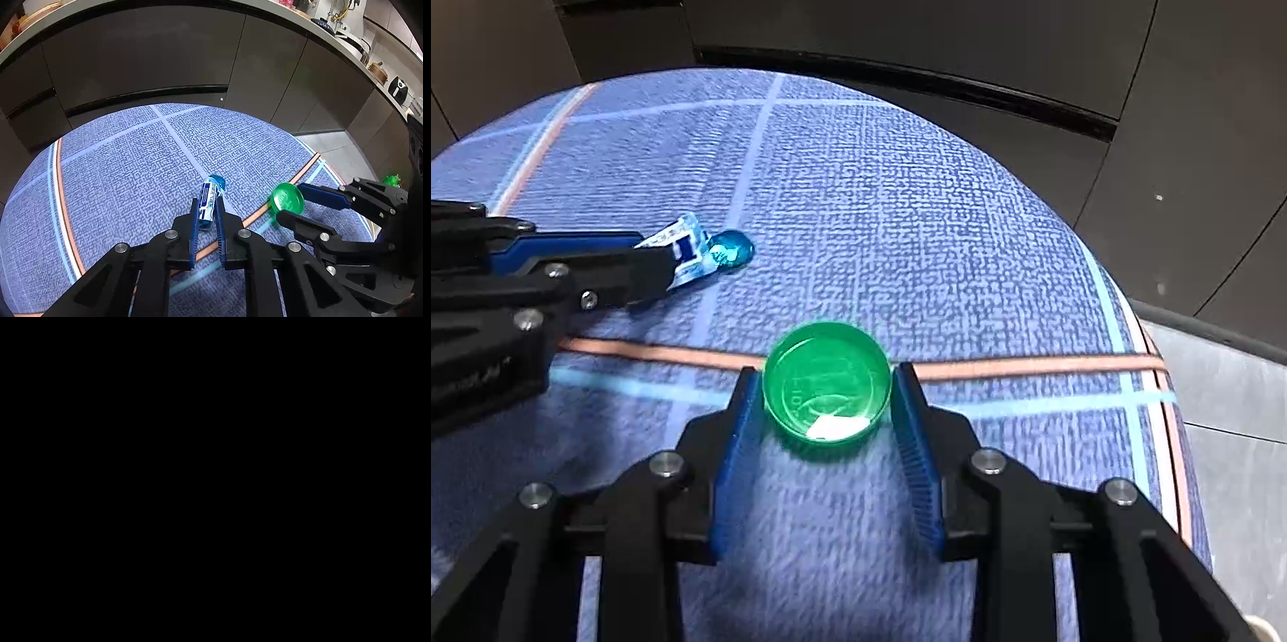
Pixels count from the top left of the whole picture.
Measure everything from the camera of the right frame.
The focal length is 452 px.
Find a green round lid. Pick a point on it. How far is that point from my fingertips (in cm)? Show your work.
Where the fingertips would meet: at (833, 387), depth: about 12.9 cm
Green round lid: at (826, 388), depth: about 12.0 cm
Forward = object depth - fingertip depth = 12.0 - 12.9 = -0.9 cm
Right of the fingertips: about -0.2 cm
Down from the fingertips: about -0.2 cm
Straight-line distance = sqrt(forward^2 + right^2 + down^2) = sqrt((-0.9)^2 + (-0.2)^2 + (-0.2)^2) = 0.9 cm
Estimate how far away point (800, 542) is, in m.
0.108
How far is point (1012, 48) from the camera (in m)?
0.490
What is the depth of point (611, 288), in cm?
12.3
